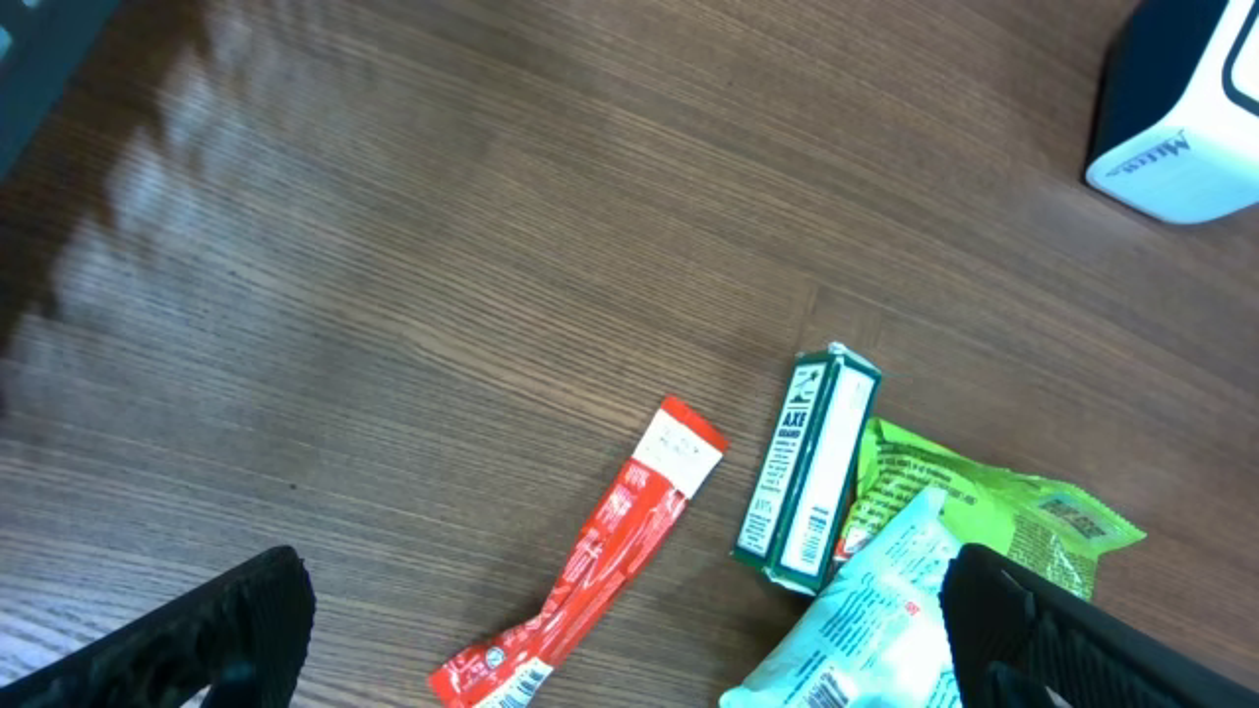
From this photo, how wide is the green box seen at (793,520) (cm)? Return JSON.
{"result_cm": 3.6}

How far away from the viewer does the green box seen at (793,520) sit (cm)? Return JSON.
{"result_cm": 24.9}

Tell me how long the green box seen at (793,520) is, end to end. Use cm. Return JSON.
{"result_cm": 9.7}

